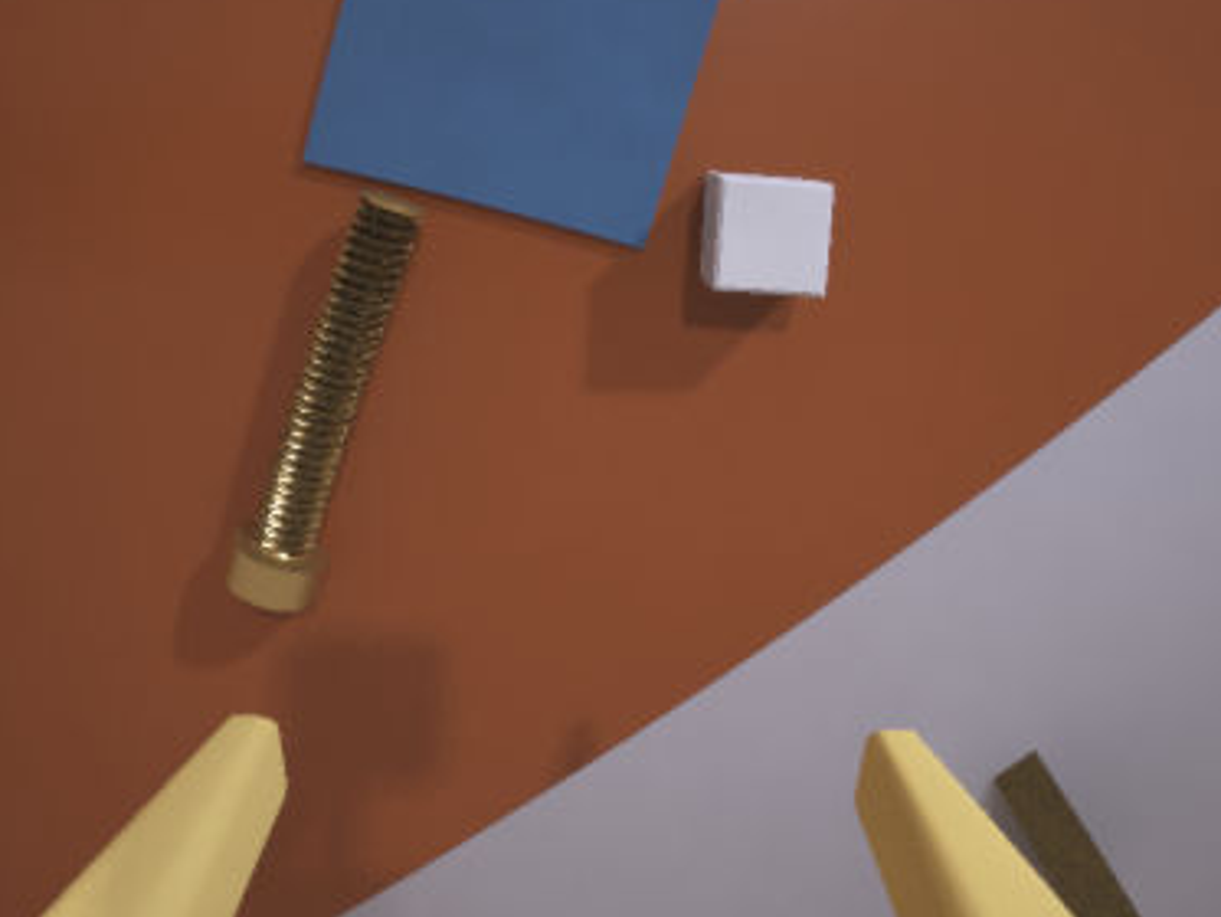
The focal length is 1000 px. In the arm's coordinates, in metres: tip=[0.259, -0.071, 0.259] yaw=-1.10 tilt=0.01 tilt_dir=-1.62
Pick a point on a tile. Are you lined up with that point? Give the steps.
Tile: at (522, 34)
Spot straight below the gripper: (573, 383)
Gap right in the image ≈ -0.016 m
Gap up in the image ≈ 0.101 m
Image right, in the arm's axes = (cos(yaw), sin(yaw)) = (cos(-1.10), sin(-1.10)) = (0.454, -0.891)
Image up, in the arm's axes = (-sin(yaw), cos(yaw)) = (0.891, 0.454)
Move = gap right · image right + gap up · image up = -0.016 · (0.454, -0.891) + 0.101 · (0.891, 0.454) = (0.083, 0.060) m
Goal = tip + move = (0.259, -0.071) + (0.083, 0.060) = (0.342, -0.011) m
Length of the move = √(0.083² + 0.060²) = 0.102 m
Lined up (within 0.02 m)? 0.102 ≥ 0.02, so no
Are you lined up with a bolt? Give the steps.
Bolt: at (322, 414)
Spot straight below the gripper: (573, 383)
Gap right in the image ≈ -0.069 m
Gap up in the image ≈ -0.004 m
Image right, in the arm's axes = (cos(yaw), sin(yaw)) = (cos(-1.10), sin(-1.10)) = (0.454, -0.891)
Image up, in the arm's axes = (-sin(yaw), cos(yaw)) = (0.891, 0.454)
Move = gap right · image right + gap up · image up = -0.069 · (0.454, -0.891) + (-0.004) · (0.891, 0.454) = (-0.035, 0.060) m
Goal = tip + move = (0.259, -0.071) + (-0.035, 0.060) = (0.224, -0.011) m
Length of the move = √((-0.035)² + 0.060²) = 0.069 m
Lined up (within 0.02 m)? 0.069 ≥ 0.02, so no
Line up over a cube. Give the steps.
Cube: at (767, 234)
Spot straight below the gripper: (573, 383)
Gap right in the image ≈ 0.050 m
Gap up in the image ≈ 0.049 m
Image right, in the arm's axes = (cos(yaw), sin(yaw)) = (cos(-1.10), sin(-1.10)) = (0.454, -0.891)
Image up, in the arm's axes = (-sin(yaw), cos(yaw)) = (0.891, 0.454)
Move = gap right · image right + gap up · image up = 0.050 · (0.454, -0.891) + 0.049 · (0.891, 0.454) = (0.066, -0.022) m
Goal = tip + move = (0.259, -0.071) + (0.066, -0.022) = (0.325, -0.093) m
Length of the move = √(0.066² + (-0.022)²) = 0.070 m
Lined up already (within 0.02 m)? 0.070 ≥ 0.02, so no
